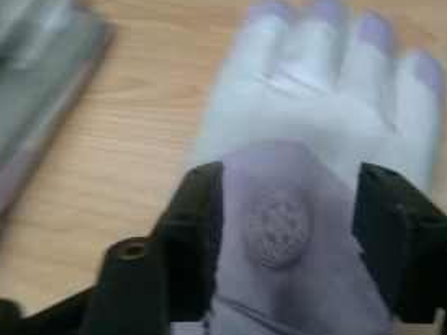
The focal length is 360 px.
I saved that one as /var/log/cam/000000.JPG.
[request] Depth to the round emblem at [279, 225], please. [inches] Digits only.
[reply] 4.5
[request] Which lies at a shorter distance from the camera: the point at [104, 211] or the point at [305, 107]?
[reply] point at [305, 107]
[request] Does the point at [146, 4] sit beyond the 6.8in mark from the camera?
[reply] Yes
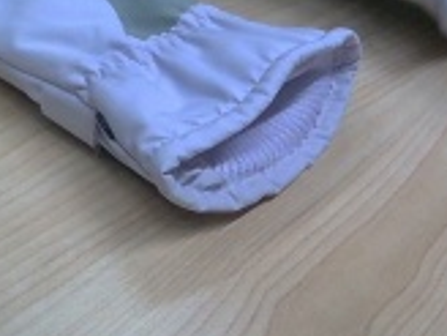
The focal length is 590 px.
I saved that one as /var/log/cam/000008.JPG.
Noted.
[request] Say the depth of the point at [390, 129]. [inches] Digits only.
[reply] 10.0
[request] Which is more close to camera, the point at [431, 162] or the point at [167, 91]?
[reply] point at [167, 91]
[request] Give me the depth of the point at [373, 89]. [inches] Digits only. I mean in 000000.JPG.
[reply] 5.8
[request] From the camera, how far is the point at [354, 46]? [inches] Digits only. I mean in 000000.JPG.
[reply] 6.5
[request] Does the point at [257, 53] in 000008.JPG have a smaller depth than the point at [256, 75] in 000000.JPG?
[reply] No
